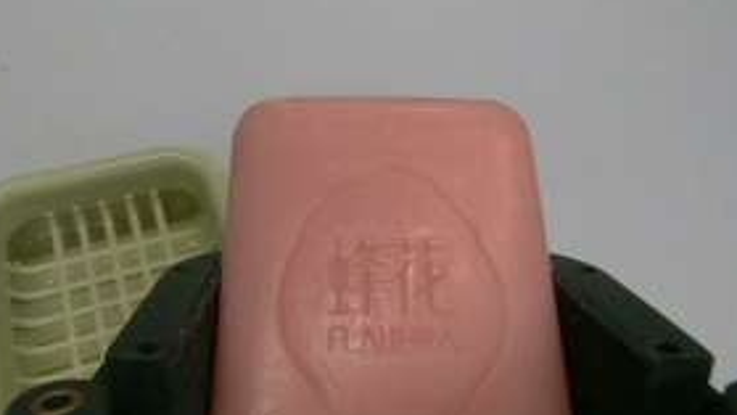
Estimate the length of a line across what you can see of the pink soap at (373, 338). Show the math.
Real span ≈ 4.7 cm
Edge pixels: (220, 338), (558, 338)
Span in pixels = 558 - 220 = 338 px
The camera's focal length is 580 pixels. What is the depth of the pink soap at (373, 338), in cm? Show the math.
Distance from the camera = focal length × real span / span in pixels = 580 × 4.7 / 338 = 8.1 cm
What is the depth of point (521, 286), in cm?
8.1
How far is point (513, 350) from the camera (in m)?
0.078
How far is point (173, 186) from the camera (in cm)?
20.0
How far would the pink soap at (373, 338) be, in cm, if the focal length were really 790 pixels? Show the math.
Distance from the camera = focal length × real span / span in pixels = 790 × 4.7 / 338 = 11.0 cm
